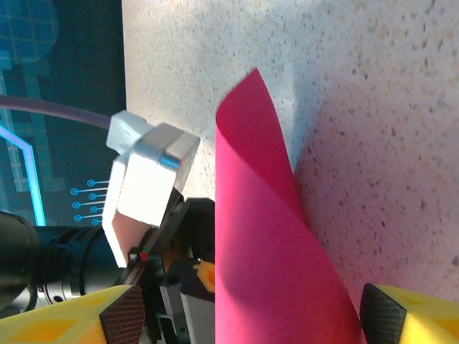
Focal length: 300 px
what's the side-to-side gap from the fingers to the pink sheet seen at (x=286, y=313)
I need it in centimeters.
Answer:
1.1 cm to the right.
